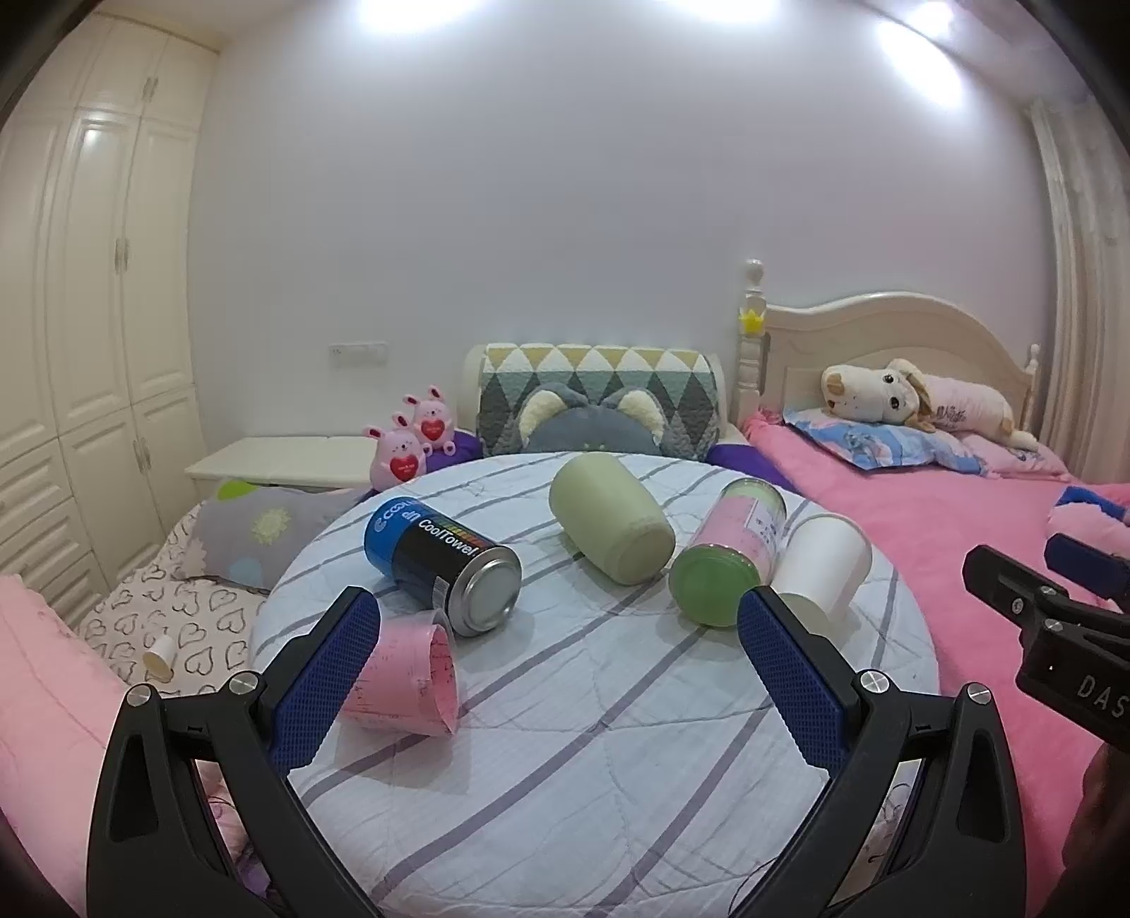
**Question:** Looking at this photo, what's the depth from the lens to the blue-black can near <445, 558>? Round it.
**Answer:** 0.25 m

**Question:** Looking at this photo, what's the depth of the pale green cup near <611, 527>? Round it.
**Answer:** 0.31 m

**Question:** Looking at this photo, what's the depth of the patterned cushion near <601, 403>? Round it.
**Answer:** 1.08 m

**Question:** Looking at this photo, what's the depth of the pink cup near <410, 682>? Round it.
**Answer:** 0.17 m

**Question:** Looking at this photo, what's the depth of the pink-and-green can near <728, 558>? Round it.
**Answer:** 0.25 m

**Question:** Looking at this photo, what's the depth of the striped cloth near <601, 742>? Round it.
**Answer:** 0.19 m

